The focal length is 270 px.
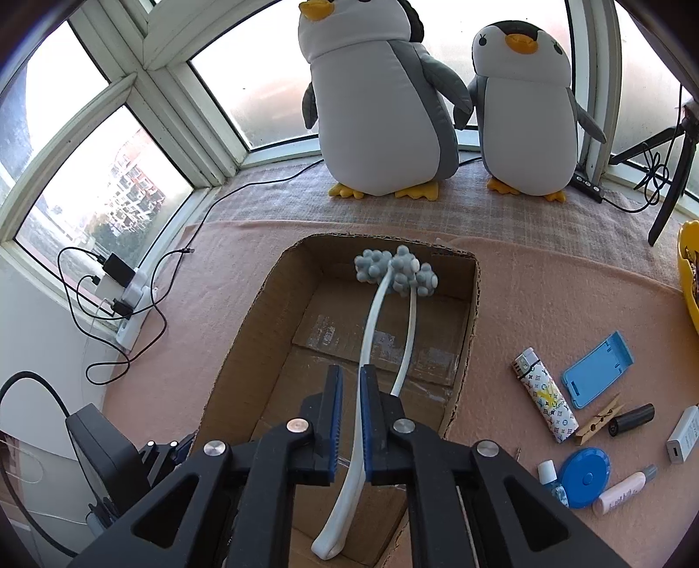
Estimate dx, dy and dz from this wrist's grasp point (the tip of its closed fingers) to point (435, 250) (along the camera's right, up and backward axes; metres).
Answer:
(0.060, 0.075, -0.058)

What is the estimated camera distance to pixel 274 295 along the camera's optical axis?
0.776ft

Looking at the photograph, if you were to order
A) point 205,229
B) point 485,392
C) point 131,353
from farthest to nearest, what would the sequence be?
point 205,229 > point 131,353 > point 485,392

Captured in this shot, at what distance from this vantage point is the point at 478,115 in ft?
0.72

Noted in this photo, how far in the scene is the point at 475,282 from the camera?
0.17m

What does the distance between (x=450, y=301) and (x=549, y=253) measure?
0.12 metres

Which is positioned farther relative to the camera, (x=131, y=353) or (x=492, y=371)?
(x=131, y=353)

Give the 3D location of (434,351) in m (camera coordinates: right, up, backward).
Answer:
(0.067, -0.039, -0.208)

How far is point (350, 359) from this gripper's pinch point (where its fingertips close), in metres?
0.10

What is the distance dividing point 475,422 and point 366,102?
1.035 feet

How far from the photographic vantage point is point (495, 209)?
26.4 cm

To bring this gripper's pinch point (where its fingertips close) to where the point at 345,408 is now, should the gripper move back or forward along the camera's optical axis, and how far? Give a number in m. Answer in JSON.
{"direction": "forward", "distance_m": 0.083}

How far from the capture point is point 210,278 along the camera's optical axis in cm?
36.8

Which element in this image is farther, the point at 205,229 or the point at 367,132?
the point at 205,229

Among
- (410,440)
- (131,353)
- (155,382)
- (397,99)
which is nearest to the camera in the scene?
(410,440)

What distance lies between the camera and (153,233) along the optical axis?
46.5 cm

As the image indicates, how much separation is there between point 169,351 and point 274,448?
359mm

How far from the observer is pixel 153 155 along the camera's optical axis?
0.41 meters

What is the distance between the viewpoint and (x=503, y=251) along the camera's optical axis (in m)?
0.23

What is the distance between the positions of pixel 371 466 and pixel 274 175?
51.3 centimetres

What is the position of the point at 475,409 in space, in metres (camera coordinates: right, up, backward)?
(0.096, -0.081, -0.181)

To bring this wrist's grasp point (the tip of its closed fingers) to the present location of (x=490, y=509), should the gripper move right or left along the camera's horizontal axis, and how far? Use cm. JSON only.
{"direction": "right", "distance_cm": 3.2}

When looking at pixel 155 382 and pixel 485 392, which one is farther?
pixel 155 382

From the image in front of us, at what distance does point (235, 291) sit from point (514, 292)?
12.73 inches

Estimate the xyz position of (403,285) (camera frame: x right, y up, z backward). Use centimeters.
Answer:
(3.0, 1.0, -15.0)

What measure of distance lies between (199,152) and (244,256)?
0.33 m

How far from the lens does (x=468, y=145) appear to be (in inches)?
12.40
